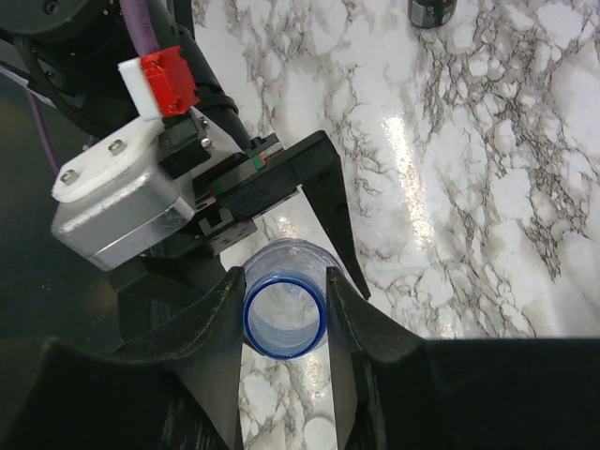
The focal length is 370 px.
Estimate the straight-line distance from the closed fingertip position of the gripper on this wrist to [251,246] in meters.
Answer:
0.332

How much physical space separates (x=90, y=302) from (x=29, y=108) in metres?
0.349

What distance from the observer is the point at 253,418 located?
0.447m

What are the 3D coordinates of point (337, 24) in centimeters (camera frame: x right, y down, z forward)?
(4.7, -26.9, 48.7)

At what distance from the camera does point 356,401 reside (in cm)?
6.8

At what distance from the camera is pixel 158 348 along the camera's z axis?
0.239 ft

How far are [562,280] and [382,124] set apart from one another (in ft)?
0.865

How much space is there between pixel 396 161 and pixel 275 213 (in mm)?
163

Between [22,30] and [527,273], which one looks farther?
[527,273]

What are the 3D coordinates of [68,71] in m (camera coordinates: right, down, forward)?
(-0.106, -0.070, 0.165)

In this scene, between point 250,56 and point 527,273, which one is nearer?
point 527,273

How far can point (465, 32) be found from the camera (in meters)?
0.443

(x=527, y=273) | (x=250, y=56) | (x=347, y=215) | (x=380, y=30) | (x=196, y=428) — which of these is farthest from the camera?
(x=250, y=56)

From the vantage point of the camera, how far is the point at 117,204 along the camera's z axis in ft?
0.383

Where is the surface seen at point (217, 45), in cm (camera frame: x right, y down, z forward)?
(-12.3, -26.3, 53.1)

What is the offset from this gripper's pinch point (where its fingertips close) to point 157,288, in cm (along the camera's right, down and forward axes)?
(-6.8, 1.2, 3.9)

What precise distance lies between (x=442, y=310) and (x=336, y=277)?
32.5cm

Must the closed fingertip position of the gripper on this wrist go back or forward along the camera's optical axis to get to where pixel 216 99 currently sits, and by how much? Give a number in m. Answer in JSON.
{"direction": "forward", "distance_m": 0.064}

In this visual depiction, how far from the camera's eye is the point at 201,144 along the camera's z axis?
12.9cm

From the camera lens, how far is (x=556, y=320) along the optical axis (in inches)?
14.98

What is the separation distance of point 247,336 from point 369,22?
18.50 inches

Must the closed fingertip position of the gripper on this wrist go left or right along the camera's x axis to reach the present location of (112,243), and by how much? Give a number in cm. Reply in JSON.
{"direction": "left", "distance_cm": 6.1}

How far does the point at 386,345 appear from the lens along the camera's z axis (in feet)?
0.238

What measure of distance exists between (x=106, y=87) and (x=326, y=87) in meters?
0.347

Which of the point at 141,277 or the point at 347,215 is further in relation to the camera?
the point at 347,215

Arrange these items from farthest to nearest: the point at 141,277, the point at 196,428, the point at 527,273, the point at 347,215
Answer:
the point at 527,273 → the point at 347,215 → the point at 141,277 → the point at 196,428

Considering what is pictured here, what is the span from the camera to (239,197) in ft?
0.596
